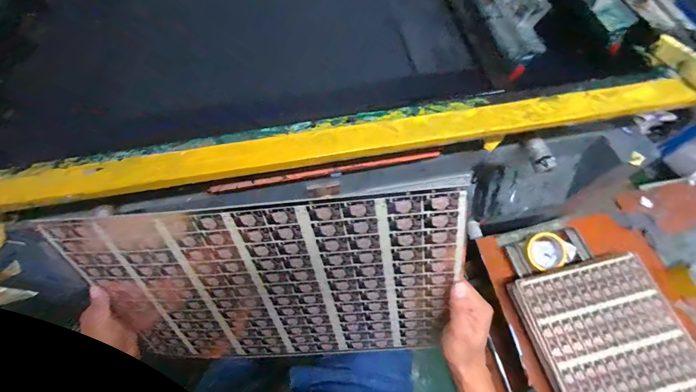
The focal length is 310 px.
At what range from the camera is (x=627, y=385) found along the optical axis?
611 millimetres

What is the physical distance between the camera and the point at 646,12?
53.3 centimetres

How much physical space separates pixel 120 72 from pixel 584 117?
0.883 meters

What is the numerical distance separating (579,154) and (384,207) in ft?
1.817

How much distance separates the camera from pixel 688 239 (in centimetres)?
82.4

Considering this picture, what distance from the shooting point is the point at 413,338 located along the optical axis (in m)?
0.465

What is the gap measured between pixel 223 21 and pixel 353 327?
1.005m

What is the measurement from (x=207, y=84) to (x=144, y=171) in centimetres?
60.8

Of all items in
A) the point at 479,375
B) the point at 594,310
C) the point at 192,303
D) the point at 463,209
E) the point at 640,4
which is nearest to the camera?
the point at 463,209

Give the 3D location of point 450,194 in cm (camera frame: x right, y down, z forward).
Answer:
(10.2, -0.2, 30.6)

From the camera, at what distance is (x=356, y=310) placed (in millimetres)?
426

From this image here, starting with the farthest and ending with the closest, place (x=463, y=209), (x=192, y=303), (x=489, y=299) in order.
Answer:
1. (x=489, y=299)
2. (x=192, y=303)
3. (x=463, y=209)

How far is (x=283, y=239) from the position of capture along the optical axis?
1.164 ft

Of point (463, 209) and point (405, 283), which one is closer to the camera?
point (463, 209)

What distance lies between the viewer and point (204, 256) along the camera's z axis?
0.380m

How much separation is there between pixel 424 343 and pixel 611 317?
49.8 centimetres

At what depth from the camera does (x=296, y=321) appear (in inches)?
17.69

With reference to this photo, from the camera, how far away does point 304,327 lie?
1.504 ft

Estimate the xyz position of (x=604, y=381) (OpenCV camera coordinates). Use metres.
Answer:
(0.515, 0.373, 0.618)

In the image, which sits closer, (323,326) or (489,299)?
(323,326)

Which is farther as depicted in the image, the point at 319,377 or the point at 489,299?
the point at 489,299

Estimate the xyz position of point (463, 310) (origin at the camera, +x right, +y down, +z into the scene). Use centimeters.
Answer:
(13.5, 13.5, 36.0)

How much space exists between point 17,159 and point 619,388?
1.206m
